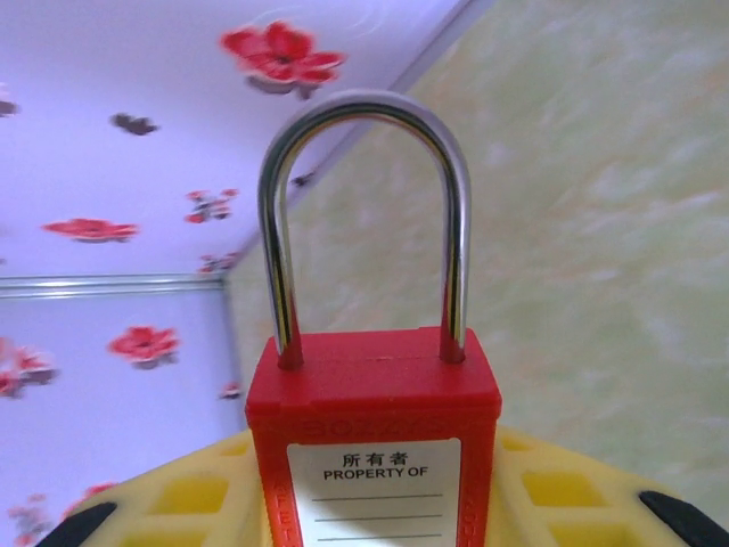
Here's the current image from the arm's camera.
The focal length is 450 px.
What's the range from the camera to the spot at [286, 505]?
Roughly 8 centimeters
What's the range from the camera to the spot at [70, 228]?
Roughly 63 centimeters
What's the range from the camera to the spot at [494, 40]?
Roughly 36 centimeters
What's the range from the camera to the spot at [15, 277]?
Roughly 74 centimeters
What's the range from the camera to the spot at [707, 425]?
Roughly 25 centimeters
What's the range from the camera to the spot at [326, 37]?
Roughly 40 centimeters
